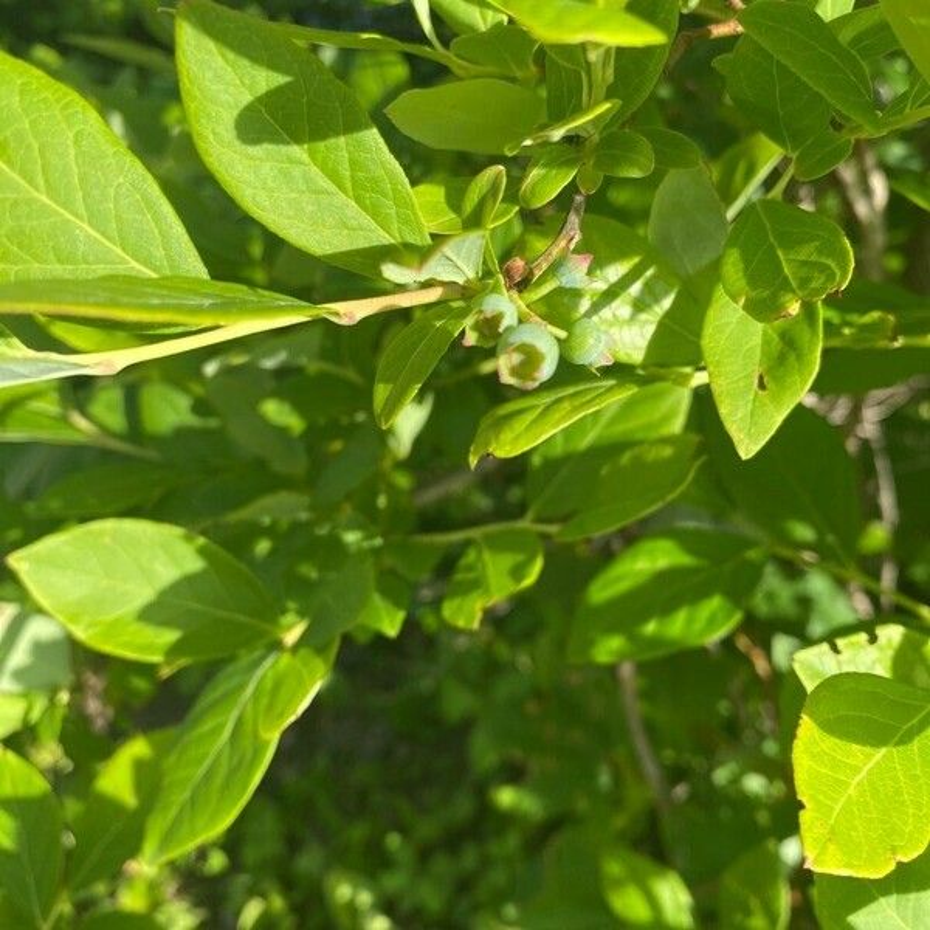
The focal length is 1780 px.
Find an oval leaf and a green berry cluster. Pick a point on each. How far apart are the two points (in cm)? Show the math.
Oval leaf: pixel (148, 591), depth ≈ 35.5 cm
Green berry cluster: pixel (532, 340), depth ≈ 26.3 cm
Offset in the image plane ≈ 8.5 cm
Depth offset = 35.5 − 26.3 = 9.2 cm
Distance = √(offset in the image plane² + depth offset²) = √(8.5² + 9.2²) = 12.5 cm
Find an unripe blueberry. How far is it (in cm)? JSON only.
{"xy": [527, 355], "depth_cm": 26.5}
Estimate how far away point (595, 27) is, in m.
0.222
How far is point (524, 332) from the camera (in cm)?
26.4
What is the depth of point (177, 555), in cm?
35.9
